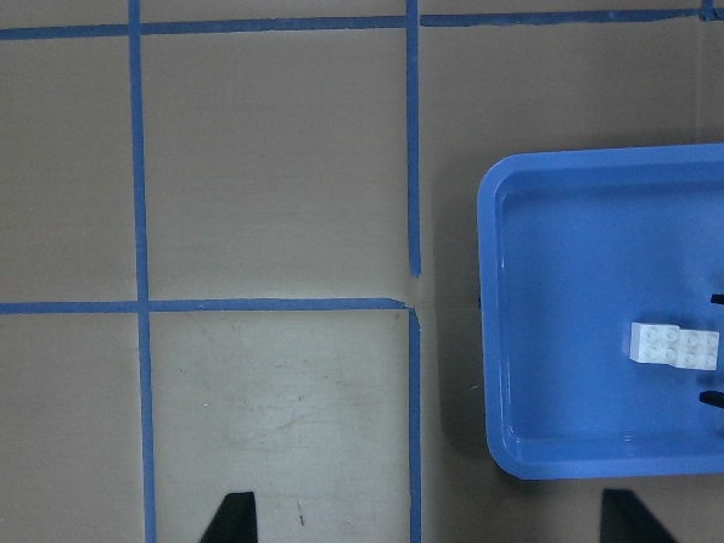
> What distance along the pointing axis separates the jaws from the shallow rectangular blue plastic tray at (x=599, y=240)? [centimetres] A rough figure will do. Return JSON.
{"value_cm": 33}
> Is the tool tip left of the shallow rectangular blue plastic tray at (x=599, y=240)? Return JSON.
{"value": true}
